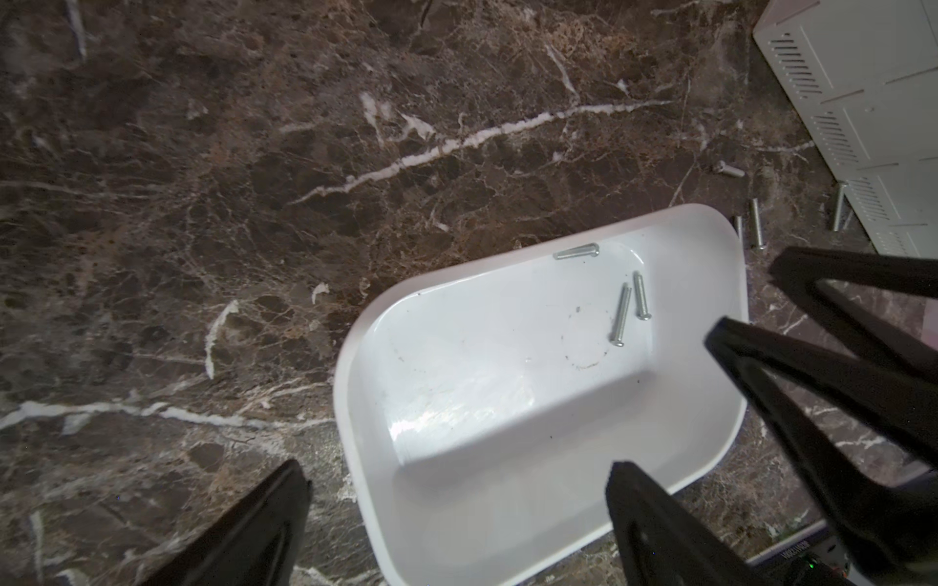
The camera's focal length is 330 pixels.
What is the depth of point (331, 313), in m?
0.193
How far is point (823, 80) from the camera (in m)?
0.264
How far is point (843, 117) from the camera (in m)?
0.277
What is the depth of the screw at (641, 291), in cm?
24.6
